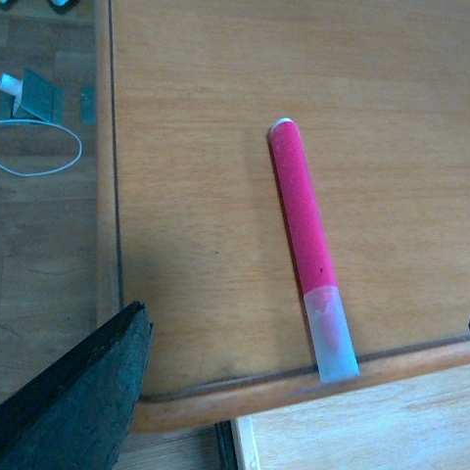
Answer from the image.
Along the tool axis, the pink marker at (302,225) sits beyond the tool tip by 3.0 in.
